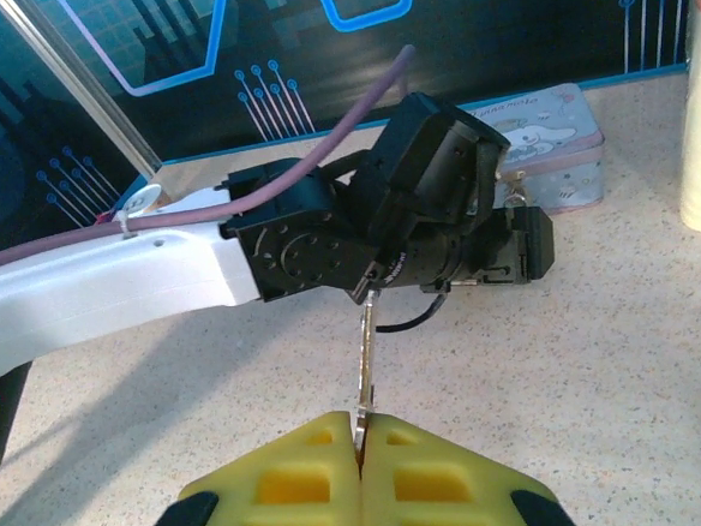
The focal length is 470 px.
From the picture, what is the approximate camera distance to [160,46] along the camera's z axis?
0.830 m

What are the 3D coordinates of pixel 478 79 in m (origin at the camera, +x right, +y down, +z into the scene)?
(0.192, -0.275, 0.702)

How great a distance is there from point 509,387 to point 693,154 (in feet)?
0.786

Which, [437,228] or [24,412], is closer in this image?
[437,228]

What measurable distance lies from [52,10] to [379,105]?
0.615m

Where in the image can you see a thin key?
(365,363)

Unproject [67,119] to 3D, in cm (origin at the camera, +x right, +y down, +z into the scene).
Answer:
(-55.0, -27.9, 91.3)

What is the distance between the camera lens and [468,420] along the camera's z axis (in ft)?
1.259

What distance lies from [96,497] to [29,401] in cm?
23.9

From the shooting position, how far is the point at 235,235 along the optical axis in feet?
0.839

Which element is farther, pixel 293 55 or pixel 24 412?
pixel 293 55

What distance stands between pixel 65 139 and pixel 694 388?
1040mm

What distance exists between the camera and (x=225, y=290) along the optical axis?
0.881 feet

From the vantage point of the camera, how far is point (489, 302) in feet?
1.491

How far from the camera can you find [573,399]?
1.190 feet

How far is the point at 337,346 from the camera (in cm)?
48.9

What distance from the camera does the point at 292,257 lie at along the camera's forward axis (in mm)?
261

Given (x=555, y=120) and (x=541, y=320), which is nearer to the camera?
(x=541, y=320)
